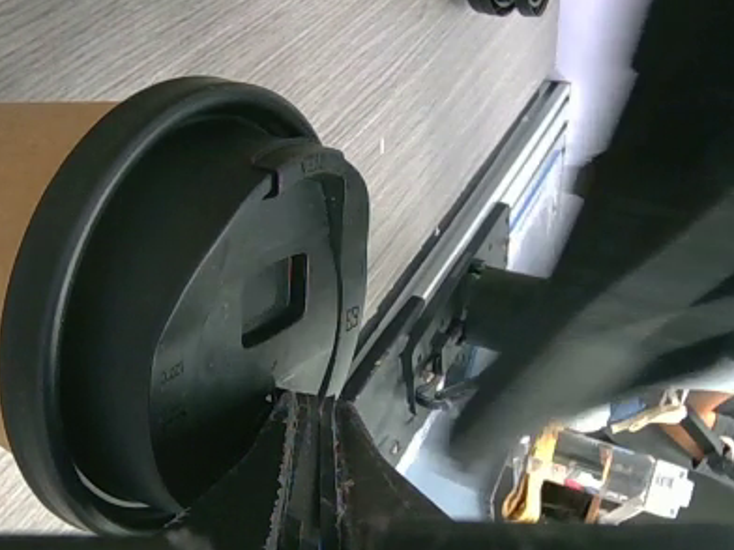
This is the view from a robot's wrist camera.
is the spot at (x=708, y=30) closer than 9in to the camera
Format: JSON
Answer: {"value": true}
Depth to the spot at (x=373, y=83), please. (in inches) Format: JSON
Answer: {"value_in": 14.9}
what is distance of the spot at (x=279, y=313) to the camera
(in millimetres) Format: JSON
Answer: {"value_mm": 140}
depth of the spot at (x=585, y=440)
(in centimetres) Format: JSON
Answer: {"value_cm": 98.5}
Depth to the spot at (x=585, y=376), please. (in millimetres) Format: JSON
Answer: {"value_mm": 151}
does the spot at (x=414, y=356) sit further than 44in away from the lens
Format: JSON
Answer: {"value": false}
